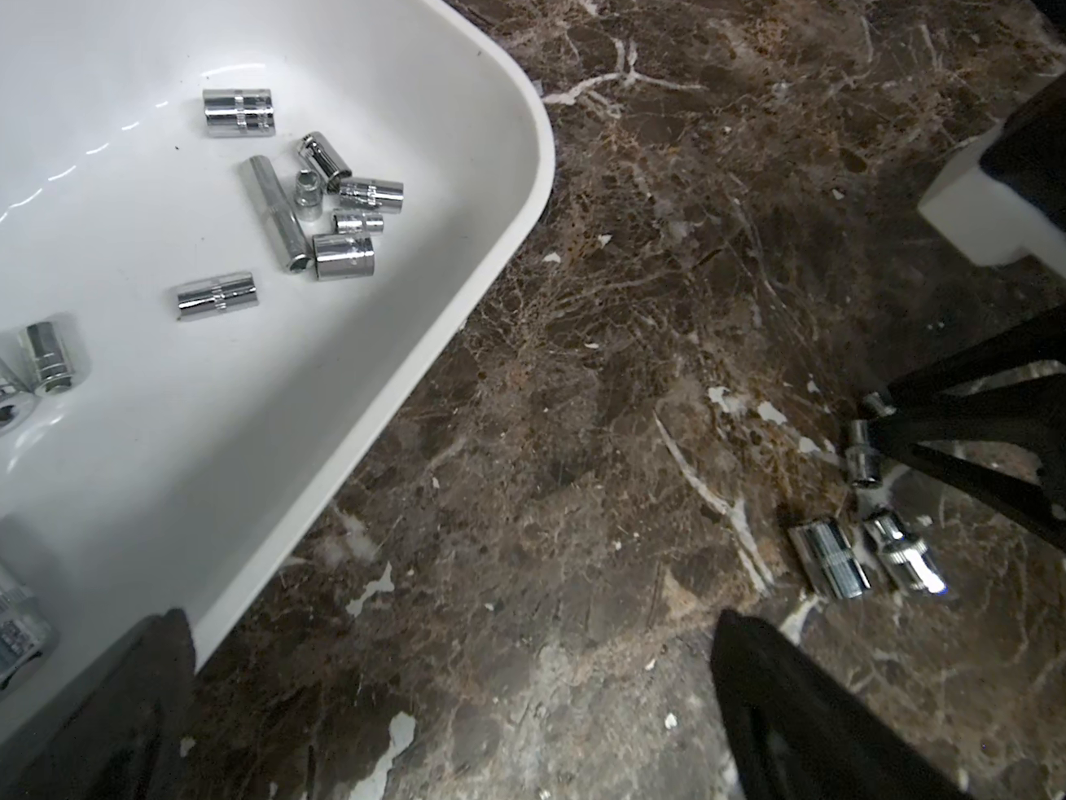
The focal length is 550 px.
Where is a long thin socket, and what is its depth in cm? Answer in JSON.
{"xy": [281, 217], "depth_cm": 20.6}
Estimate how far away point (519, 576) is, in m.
0.19
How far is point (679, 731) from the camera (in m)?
0.18
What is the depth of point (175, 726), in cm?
8.9
